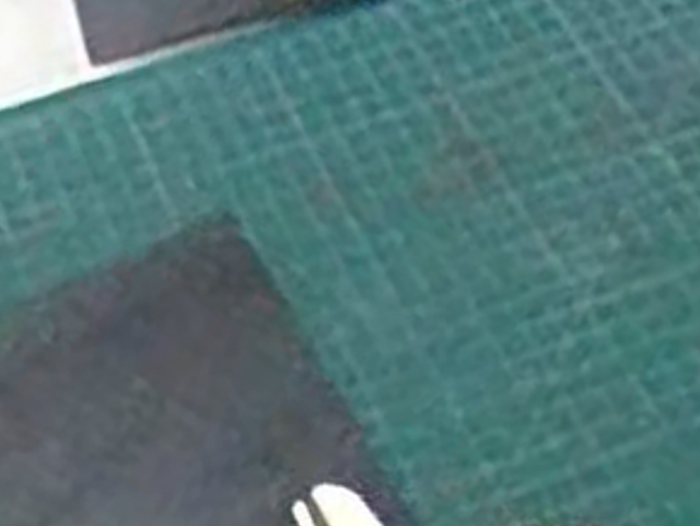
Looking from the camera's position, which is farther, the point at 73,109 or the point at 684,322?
the point at 73,109

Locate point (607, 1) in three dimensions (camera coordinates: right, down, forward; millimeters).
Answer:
(90, -91, 626)

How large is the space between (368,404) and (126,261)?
0.308ft

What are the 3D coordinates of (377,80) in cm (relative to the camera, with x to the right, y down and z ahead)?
(0.9, -6.2, 61.0)

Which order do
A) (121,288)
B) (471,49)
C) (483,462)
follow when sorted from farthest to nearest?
(471,49) → (121,288) → (483,462)

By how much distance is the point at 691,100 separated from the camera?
588mm

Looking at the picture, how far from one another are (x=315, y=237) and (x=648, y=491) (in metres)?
0.134

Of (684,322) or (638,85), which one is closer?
(684,322)

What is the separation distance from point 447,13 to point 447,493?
0.198m

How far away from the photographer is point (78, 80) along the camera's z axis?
63.2cm

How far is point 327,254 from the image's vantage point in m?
0.556

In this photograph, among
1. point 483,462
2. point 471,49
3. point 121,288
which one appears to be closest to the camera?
point 483,462

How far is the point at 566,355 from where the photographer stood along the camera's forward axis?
0.526 meters

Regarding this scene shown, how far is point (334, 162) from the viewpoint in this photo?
585 mm

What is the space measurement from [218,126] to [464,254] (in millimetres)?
100

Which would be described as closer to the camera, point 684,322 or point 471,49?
point 684,322

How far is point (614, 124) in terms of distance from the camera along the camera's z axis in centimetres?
58.5

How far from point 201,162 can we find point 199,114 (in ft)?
0.081

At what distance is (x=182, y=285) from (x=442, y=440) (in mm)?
98

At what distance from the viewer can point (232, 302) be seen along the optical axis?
54.7 centimetres

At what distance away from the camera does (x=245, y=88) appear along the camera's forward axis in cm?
61.2

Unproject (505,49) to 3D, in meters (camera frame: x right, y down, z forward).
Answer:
(0.053, -0.073, 0.614)

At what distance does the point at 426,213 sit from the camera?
1.857 ft
